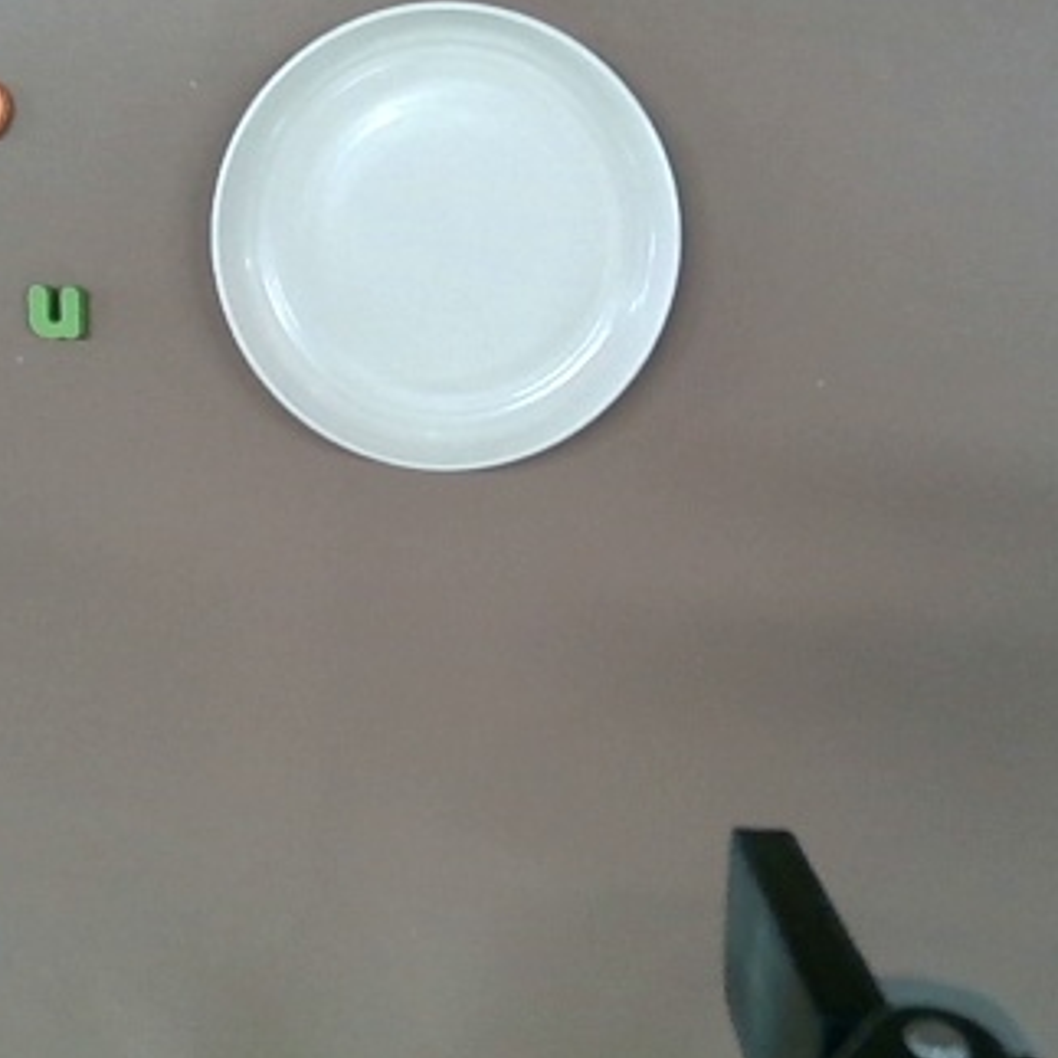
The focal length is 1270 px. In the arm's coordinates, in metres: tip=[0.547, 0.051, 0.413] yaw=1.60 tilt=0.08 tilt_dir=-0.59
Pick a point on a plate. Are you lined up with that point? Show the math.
Plate: pixel (447, 224)
Spot straight below the gripper: (462, 359)
Error right in the picture ≈ -0.006 m
Error up in the picture ≈ 0.060 m
Picture right, in the arm's axes = (cos(yaw), sin(yaw)) = (cos(1.60), sin(1.60)) = (-0.029, 1.000)
Picture up, in the arm's axes = (-sin(yaw), cos(yaw)) = (-1.000, -0.029)
Move = error right × picture right + error up × picture up = -0.006 × (-0.029, 1.000) + 0.060 × (-1.000, -0.029) = (-0.060, -0.008) m
Goal = tip + move = (0.547, 0.051) + (-0.060, -0.008) = (0.487, 0.043) m
Length of the move = √((-0.060)² + (-0.008)²) = 0.061 m
Lined up (within 0.02 m)? 0.061 ≥ 0.02, so no
